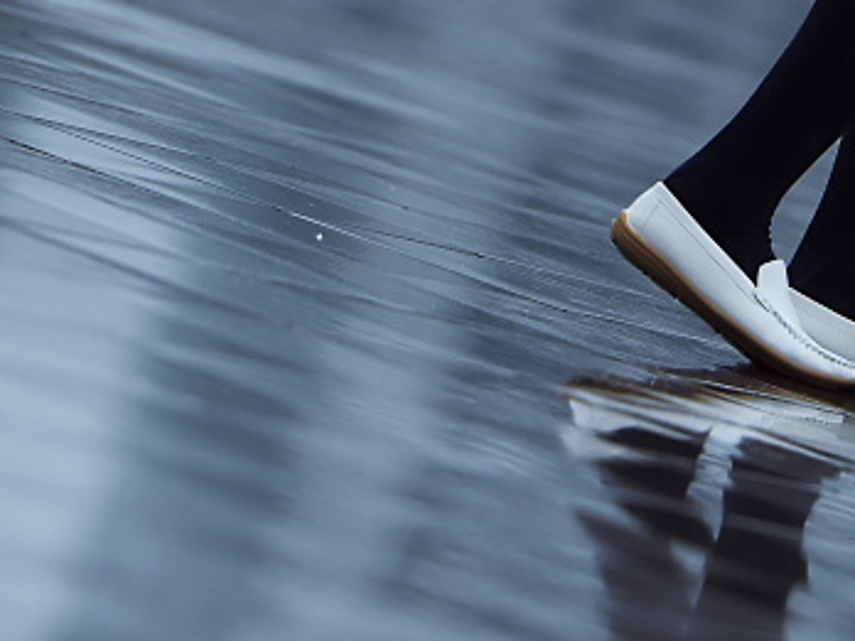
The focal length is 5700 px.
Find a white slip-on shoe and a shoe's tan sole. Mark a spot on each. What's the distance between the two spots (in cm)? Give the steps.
White slip-on shoe: pixel (723, 288), depth: about 451.5 cm
Shoe's tan sole: pixel (711, 315), depth: about 453.6 cm
Gap across the image: about 2.3 cm
Depth gap = 453.6 - 451.5 = 2.1 cm
Total distance = sqrt(gap across the image^2 + depth gap^2) = sqrt(2.3^2 + 2.1^2) = 3.1 cm
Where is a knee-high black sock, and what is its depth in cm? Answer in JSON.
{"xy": [853, 52], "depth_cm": 456.3}
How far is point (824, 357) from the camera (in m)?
4.59
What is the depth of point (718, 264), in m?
4.52
